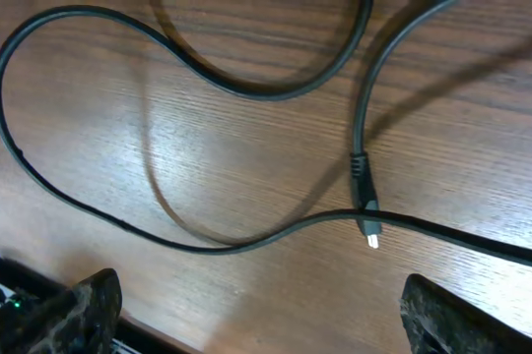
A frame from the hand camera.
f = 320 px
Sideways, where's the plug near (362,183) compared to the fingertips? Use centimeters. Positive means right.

5.1

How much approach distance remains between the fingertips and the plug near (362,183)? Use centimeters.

8.0

